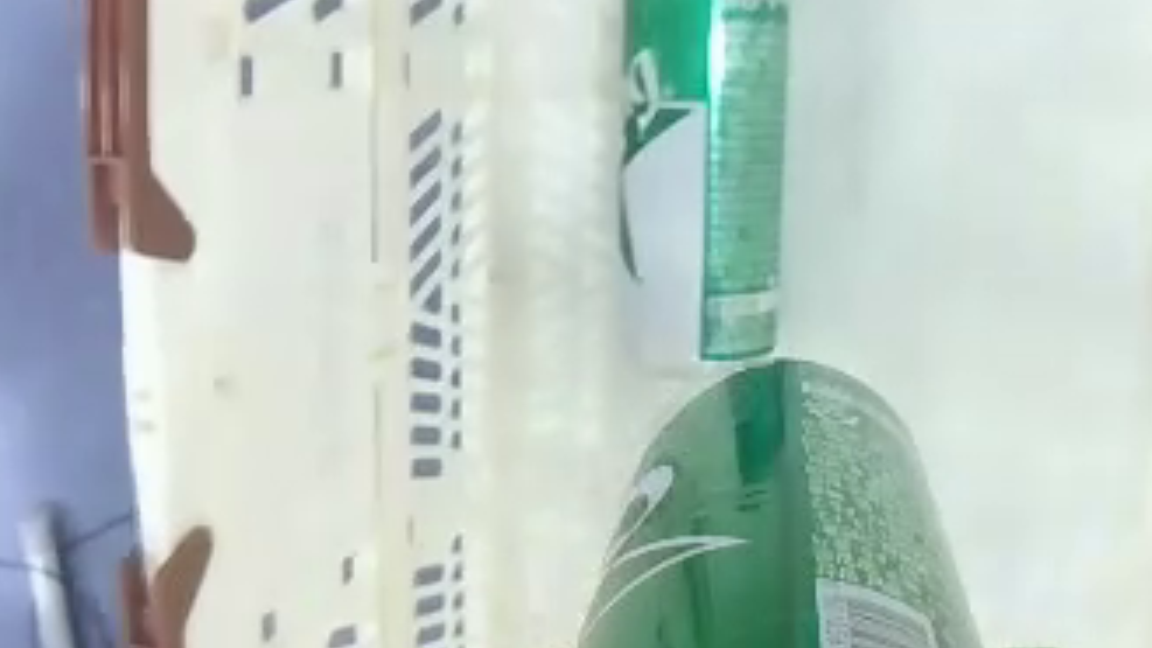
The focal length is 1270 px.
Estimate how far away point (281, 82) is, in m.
0.30
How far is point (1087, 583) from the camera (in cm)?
41.4
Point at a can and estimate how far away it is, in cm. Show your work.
Location: (709, 1)
Edge pixels: (625, 152), (782, 155)
Span in the image = sqrt((782 - 625)^2 + (155 - 152)^2) = 157 px
Real span: about 4.7 cm
Depth = focal length * real span / span in the image = 1270 * 4.7 / 157 = 38.0 cm
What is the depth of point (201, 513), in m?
0.29
